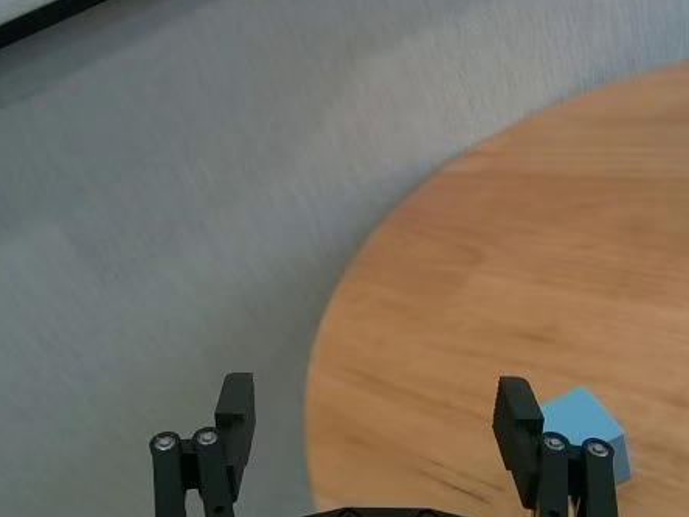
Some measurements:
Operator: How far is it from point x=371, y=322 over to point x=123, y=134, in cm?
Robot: roughly 23.6 centimetres
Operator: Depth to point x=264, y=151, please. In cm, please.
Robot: 50.4 centimetres from the camera.
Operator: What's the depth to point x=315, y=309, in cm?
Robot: Looks like 58.6 centimetres.
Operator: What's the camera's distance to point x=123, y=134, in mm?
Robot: Roughly 459 millimetres from the viewpoint.
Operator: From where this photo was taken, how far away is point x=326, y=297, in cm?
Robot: I'd say 58.5 centimetres.
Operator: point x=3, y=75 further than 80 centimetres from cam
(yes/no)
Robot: No
